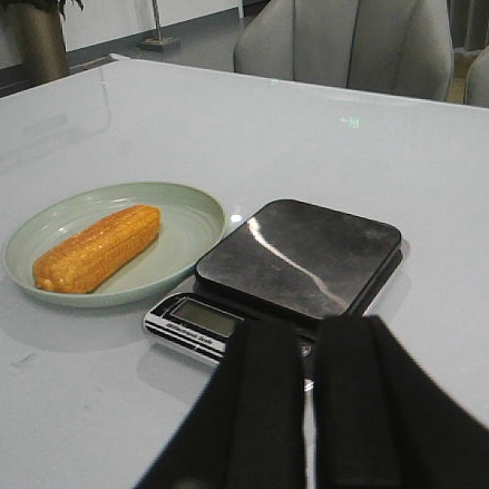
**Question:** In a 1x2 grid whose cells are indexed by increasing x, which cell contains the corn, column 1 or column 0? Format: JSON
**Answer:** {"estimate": "column 0"}

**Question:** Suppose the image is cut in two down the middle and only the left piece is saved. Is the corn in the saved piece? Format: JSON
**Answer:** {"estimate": "yes"}

